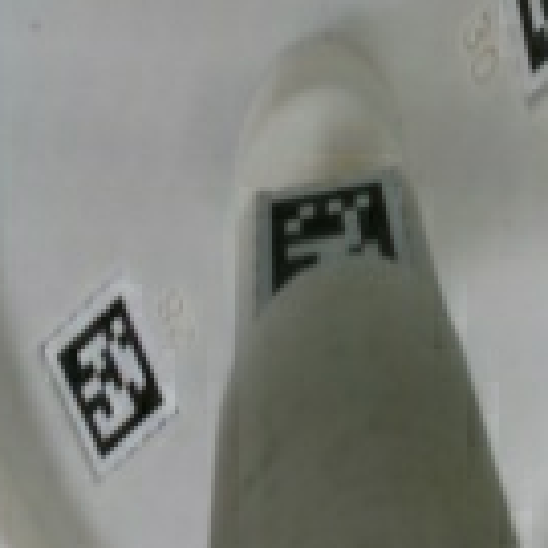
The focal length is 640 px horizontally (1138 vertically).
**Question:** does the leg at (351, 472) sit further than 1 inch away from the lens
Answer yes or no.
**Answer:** yes

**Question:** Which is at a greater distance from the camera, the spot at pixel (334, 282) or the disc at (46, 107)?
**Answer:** The disc at (46, 107) is the more distant one.

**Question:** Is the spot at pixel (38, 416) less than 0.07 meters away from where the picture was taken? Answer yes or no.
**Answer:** no

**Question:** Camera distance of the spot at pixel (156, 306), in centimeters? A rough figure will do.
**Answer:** It's roughly 17 centimeters from the lens.

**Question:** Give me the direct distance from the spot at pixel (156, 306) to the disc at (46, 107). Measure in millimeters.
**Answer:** Roughly 37 millimeters.

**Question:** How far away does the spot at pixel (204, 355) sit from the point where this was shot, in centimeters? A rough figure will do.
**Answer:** About 17 centimeters from the camera.

